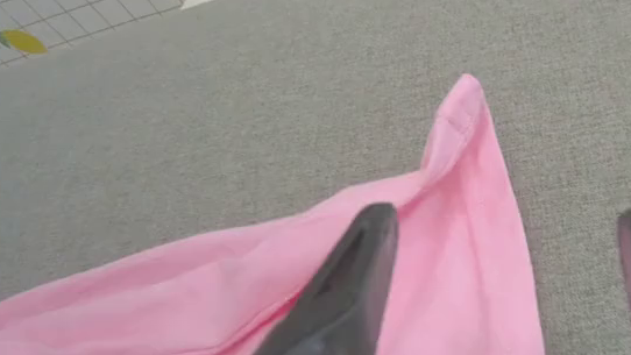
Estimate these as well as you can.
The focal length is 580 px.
Tell me how far into the scene point (452, 271) sits, measured from the camera.
=> 184 mm
Is point (212, 142) set back farther from the camera than point (351, 258)? Answer yes or no.
=> yes
I need to know which is nearer the camera, point (515, 343) or point (18, 196).
=> point (515, 343)
Point (58, 254) is how far from the camera?
=> 308 mm
Tell me the distance between the camera and point (383, 2).
=> 330 mm
